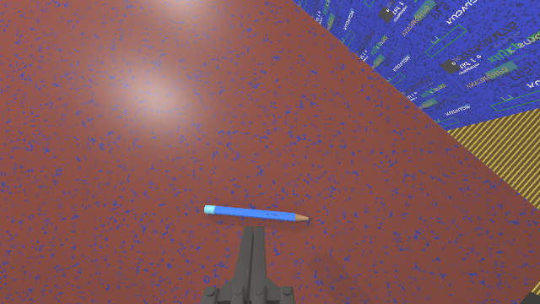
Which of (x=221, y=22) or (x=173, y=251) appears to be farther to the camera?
(x=221, y=22)

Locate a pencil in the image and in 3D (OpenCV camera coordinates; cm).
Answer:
[254,214], at (-1.7, 6.9, 22.7)

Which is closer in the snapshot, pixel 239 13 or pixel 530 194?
pixel 239 13

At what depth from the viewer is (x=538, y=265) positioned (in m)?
0.22

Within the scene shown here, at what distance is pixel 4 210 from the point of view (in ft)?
0.81

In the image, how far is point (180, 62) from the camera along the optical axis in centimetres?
25.7

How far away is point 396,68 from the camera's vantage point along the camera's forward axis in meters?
0.60

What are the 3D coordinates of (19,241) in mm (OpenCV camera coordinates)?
(-298, 107, 243)

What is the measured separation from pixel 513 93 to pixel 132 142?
0.71 m

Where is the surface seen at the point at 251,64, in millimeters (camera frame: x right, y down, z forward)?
(-24, -108, 253)

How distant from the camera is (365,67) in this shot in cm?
24.7

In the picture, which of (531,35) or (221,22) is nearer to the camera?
(221,22)

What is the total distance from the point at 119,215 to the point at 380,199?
304mm

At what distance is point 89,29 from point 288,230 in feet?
1.18

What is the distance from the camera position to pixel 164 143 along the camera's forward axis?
0.812 feet

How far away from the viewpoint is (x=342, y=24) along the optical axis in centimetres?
62.5

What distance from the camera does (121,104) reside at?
0.26 m

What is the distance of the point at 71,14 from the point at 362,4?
1.958 ft
